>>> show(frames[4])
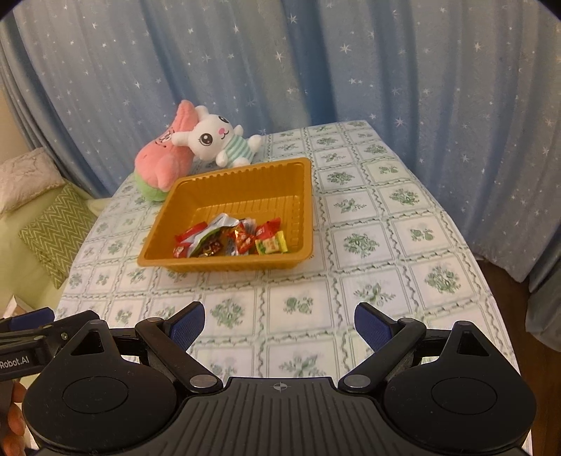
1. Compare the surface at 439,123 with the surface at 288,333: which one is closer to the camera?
surface at 288,333
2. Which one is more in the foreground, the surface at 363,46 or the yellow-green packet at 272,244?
yellow-green packet at 272,244
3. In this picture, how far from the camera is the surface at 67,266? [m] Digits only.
0.959
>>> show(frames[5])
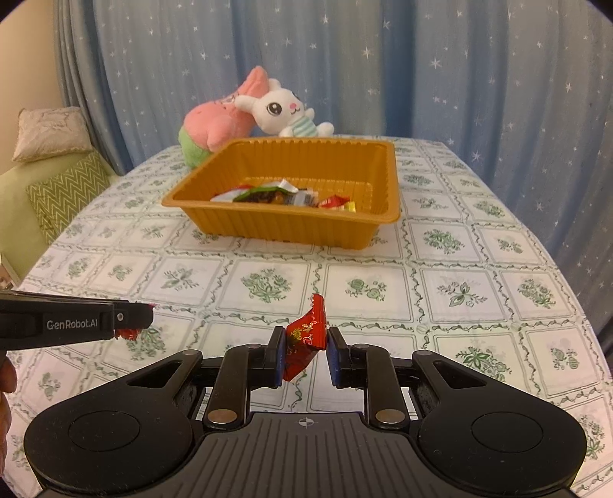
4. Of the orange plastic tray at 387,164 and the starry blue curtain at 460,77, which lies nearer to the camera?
orange plastic tray
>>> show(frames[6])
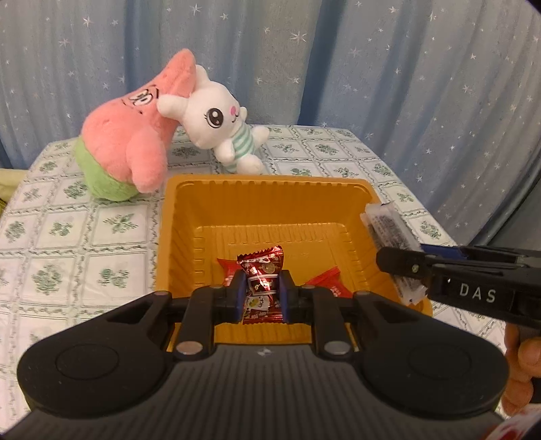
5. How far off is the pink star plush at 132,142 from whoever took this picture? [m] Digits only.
0.269
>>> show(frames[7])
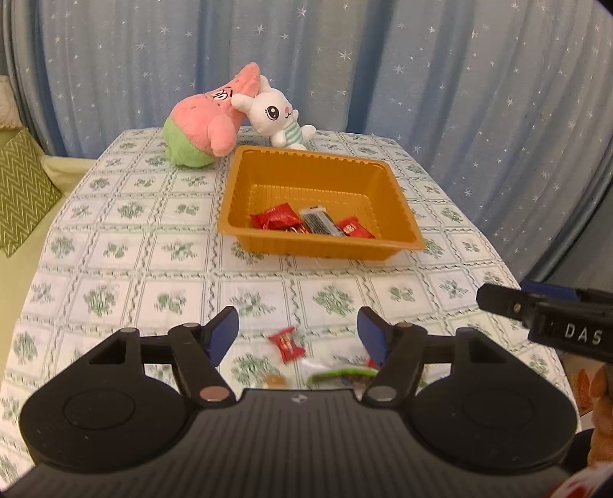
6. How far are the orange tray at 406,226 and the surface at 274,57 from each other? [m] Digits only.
0.622
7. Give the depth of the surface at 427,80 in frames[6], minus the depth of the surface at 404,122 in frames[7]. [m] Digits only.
-0.234
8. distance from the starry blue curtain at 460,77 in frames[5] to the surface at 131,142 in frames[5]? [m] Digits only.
1.341
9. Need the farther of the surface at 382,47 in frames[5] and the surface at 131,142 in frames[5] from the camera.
surface at 131,142 in frames[5]
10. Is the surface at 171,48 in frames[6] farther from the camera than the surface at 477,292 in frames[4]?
yes
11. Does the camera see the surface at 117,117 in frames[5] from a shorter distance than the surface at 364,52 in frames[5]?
no
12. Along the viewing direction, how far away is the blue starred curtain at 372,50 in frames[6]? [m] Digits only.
0.498
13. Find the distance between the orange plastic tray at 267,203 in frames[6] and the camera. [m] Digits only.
0.316
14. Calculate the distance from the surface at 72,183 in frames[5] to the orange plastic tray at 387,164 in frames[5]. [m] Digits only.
1.244
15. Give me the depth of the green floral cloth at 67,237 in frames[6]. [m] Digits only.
0.267
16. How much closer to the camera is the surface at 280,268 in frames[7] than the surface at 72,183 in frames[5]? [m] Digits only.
0.507
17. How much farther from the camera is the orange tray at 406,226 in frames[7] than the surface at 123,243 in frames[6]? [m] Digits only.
0.109
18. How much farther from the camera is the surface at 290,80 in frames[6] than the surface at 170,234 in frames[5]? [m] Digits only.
0.137
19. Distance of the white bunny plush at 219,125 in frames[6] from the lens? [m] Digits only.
0.333
